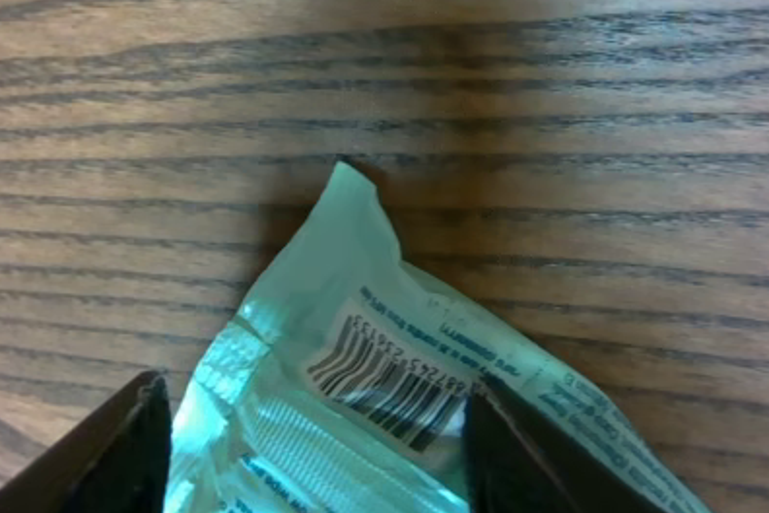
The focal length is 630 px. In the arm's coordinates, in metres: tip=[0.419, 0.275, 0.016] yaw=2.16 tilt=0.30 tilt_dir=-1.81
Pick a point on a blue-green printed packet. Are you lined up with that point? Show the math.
Blue-green printed packet: at (317, 422)
Where the gripper would land: (325, 377)
Gap right in the image ~ -0.001 m
Gap up in the image ~ -0.007 m
Image right, in the arm's axes = (cos(yaw), sin(yaw)) = (cos(2.16), sin(2.16)) = (-0.556, 0.831)
Image up, in the arm's axes = (-sin(yaw), cos(yaw)) = (-0.831, -0.556)
Move = gap right * image right + gap up * image up = -0.001 * (-0.556, 0.831) + (-0.007) * (-0.831, -0.556) = (0.006, 0.003) m
Target = tip + move = (0.419, 0.275) + (0.006, 0.003) = (0.425, 0.278) m
Distance to move = sqrt(0.006**2 + 0.003**2) = 0.007 m
Lined up (within 0.02 m)? 0.007 < 0.02, so yes
